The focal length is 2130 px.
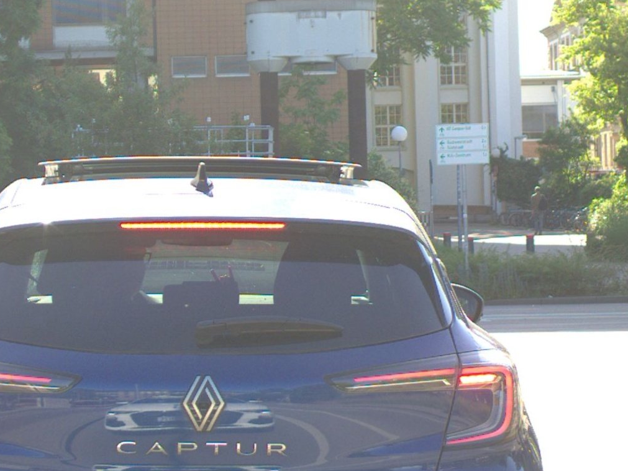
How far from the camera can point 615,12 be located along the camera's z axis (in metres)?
79.2

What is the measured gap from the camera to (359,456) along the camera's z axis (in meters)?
4.89

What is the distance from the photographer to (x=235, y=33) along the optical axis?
79422mm

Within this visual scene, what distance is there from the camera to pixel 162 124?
41.1 meters

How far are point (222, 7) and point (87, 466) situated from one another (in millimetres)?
75117

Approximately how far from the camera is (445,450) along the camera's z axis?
16.3 ft

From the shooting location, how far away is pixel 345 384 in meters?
4.91

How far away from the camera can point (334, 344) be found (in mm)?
4923

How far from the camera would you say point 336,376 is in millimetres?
4973

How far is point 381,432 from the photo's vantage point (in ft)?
16.2

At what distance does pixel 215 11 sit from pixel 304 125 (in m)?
16.7

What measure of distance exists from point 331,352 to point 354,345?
14 cm

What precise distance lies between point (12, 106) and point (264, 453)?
188 feet

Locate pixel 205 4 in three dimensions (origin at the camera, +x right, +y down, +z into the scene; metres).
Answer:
(-4.04, -8.58, 79.35)

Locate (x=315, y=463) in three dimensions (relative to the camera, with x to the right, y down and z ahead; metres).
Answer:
(0.00, 0.52, 4.90)

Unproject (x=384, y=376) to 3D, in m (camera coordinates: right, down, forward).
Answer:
(0.16, 0.33, 4.96)
